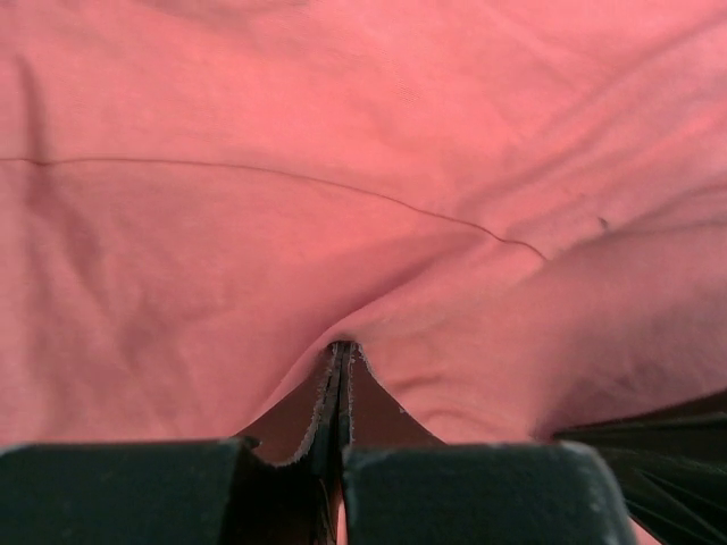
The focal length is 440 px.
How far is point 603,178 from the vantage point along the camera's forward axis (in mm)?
185

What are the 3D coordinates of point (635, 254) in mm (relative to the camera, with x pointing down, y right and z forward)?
(-10, 119, 198)

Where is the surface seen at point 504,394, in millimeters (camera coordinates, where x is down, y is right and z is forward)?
(53, 60, 198)

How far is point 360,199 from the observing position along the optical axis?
17.1cm

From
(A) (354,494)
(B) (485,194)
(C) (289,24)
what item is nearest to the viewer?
(A) (354,494)

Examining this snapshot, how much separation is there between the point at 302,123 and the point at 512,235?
0.09m

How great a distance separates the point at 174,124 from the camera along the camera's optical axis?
0.518 feet

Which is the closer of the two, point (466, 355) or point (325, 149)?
point (325, 149)

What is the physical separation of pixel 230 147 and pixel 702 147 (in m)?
0.20

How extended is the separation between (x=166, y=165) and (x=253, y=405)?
0.10 meters

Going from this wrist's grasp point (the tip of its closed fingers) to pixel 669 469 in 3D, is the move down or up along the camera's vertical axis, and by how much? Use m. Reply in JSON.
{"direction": "down", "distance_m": 0.044}

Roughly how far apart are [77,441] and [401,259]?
14.5cm

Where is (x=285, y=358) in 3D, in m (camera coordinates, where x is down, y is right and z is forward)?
(0.032, -0.033, 0.172)

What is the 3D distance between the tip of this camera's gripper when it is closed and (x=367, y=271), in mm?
38

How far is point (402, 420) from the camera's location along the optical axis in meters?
0.08

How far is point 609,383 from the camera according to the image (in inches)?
8.11

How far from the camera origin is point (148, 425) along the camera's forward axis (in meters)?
0.17

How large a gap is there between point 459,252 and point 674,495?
0.12 metres

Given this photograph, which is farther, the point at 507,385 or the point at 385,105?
the point at 507,385

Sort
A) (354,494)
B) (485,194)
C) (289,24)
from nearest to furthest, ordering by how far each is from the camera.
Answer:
(354,494) < (289,24) < (485,194)

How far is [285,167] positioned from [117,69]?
0.07 metres

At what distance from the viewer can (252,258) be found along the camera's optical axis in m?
0.17

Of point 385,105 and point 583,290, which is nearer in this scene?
point 385,105

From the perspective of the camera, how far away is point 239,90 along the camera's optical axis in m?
0.16

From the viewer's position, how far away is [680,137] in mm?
192

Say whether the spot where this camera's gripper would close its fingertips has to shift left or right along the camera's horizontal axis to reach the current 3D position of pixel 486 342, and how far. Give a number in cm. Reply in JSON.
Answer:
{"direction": "right", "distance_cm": 5.9}

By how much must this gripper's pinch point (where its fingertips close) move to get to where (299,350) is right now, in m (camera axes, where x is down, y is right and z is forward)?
(0.005, -0.020, 0.025)
